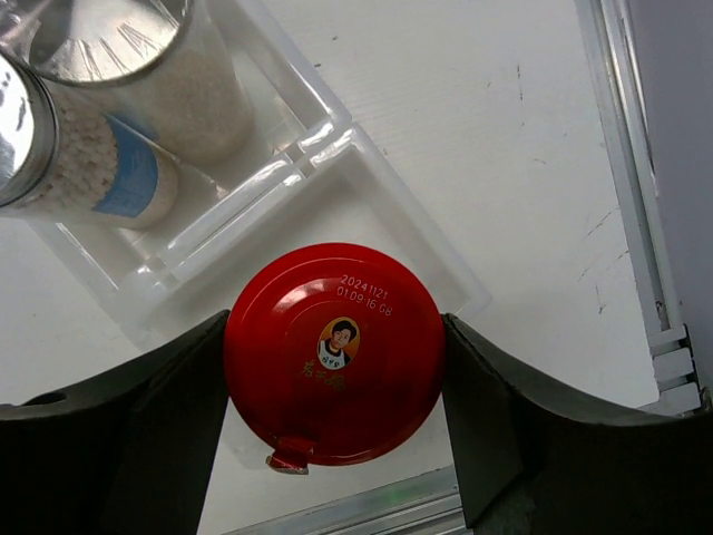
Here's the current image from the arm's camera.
Input: Tap the silver-lidded blue-labelled jar located at column 75, row 166 on its left side, camera view. Does the silver-lidded blue-labelled jar located at column 75, row 166 end up farther or closer, relative to the red-lidded jar located at column 335, row 329?
Output: closer
Input: From the camera's view, is the claim 'the red-lidded jar located at column 335, row 329 is not left of the silver-lidded blue-labelled jar located at column 75, row 166' mistaken?
Output: no
